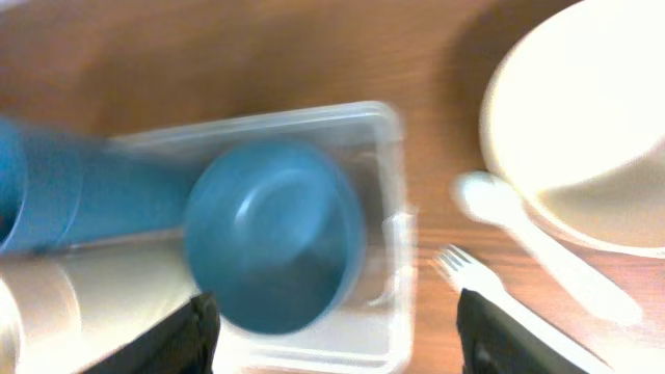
[request] relative to the blue cup at pixel x=275, y=221, is the white utensil at pixel x=470, y=275 left or right in the picture?
[reply] Right
[request] To reach the spoon at pixel x=485, y=196, which way would the container at pixel x=358, y=341 need to slide across the image, right or left?
[reply] Right
[request] Which vertical direction, in this photo, should the gripper move to put distance between itself and the container at pixel x=358, y=341?
[reply] Up
[request] Going by the picture alone, is the blue cup at pixel x=275, y=221 up or down from the container at pixel x=358, y=341? One word.
[reply] Up
